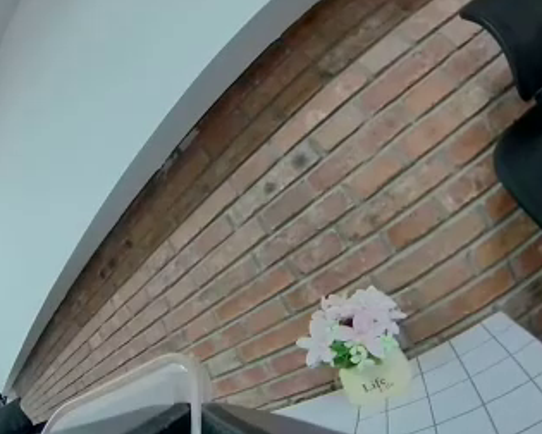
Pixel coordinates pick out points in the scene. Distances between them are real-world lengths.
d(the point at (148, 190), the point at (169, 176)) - 87 millimetres
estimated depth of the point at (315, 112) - 574 millimetres
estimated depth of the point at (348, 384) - 409 millimetres
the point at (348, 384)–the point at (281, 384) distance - 222 millimetres
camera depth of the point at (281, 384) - 563 millimetres
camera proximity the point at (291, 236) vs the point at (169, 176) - The point at (291, 236)
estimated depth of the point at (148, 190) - 719 millimetres
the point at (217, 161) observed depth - 646 millimetres
